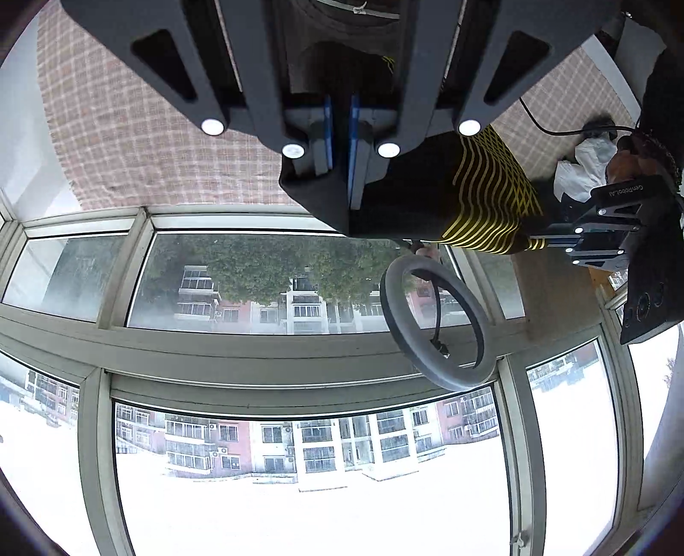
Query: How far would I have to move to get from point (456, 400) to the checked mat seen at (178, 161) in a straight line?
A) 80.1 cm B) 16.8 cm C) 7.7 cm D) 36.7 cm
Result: A
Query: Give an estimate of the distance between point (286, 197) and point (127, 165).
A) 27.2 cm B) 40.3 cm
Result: B
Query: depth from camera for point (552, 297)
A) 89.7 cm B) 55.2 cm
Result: B
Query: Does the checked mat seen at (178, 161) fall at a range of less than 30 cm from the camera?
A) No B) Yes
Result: A
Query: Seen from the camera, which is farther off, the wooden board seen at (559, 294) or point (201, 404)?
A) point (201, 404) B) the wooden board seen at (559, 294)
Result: B
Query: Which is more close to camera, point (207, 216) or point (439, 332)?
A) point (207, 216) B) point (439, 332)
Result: B
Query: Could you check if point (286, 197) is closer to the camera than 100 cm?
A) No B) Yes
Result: B
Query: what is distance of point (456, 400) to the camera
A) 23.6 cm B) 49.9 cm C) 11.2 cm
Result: B
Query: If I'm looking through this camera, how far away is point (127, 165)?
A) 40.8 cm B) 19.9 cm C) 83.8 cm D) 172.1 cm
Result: A
